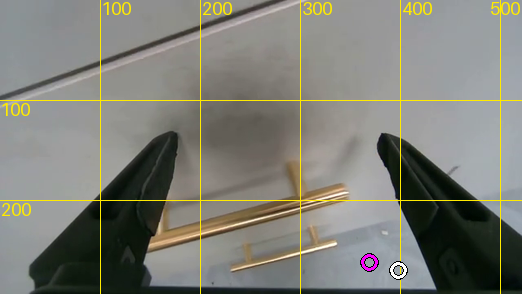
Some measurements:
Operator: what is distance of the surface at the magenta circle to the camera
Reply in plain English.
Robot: That's 20.4 inches.
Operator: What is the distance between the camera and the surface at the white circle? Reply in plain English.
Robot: The surface at the white circle sits about 19.8 inches away.
